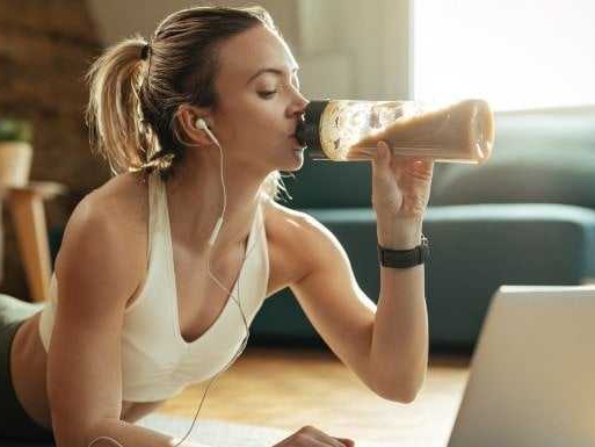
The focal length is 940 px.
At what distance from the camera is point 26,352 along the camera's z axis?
130 cm

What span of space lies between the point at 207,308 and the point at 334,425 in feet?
1.82

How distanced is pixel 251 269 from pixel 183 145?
0.65ft

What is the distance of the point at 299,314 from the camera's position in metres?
2.87

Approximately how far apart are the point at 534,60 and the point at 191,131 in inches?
96.1

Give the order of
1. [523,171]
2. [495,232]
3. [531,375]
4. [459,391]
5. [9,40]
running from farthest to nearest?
[9,40] > [523,171] > [495,232] > [459,391] > [531,375]

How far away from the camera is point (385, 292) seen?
43.4 inches

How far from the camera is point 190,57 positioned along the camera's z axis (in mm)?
1080

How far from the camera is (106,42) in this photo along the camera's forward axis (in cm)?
455

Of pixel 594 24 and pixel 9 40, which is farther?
pixel 9 40

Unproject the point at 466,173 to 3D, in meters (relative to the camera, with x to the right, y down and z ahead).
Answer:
(0.58, -0.17, 3.19)

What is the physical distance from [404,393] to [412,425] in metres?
0.49

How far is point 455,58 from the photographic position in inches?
134

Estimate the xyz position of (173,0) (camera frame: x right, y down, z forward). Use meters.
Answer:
(-0.52, -0.93, 3.92)

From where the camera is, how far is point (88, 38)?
15.0 ft

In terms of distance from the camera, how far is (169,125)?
112 centimetres

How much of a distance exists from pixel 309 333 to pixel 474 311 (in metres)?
0.54

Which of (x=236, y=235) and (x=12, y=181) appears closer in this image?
(x=236, y=235)

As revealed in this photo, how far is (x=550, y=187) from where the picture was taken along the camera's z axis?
3073 mm

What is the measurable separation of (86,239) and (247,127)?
0.71ft

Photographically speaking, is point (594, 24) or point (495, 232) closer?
point (495, 232)

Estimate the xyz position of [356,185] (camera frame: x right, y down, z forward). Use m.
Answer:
(0.21, -0.14, 3.32)

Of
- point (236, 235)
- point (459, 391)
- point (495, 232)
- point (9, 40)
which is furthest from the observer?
point (9, 40)
